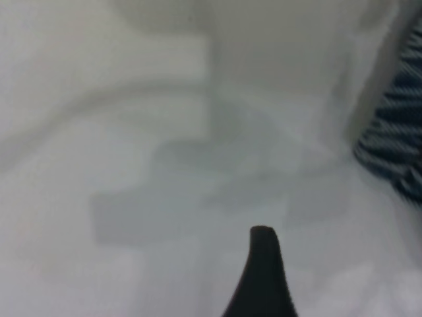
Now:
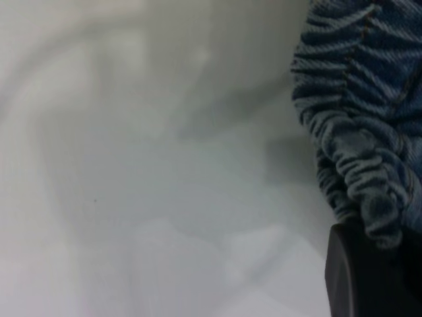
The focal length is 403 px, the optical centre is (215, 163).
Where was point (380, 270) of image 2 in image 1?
on the gripper
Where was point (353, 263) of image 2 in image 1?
on the gripper
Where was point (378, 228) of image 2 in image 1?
moved
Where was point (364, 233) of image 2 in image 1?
on the gripper
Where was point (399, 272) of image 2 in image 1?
on the gripper
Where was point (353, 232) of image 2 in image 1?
on the gripper
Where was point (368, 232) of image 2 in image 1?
on the gripper
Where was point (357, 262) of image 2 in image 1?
on the gripper
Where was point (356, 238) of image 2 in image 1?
on the gripper
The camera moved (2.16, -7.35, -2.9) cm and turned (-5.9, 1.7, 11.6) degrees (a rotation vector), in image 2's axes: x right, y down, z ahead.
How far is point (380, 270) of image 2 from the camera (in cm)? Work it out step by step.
Match in image 1: it moves with the camera, so can't triangulate
Estimated depth ≈ 10.0 cm
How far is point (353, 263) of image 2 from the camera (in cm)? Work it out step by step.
Match in image 1: it moves with the camera, so can't triangulate
Estimated depth ≈ 10.3 cm
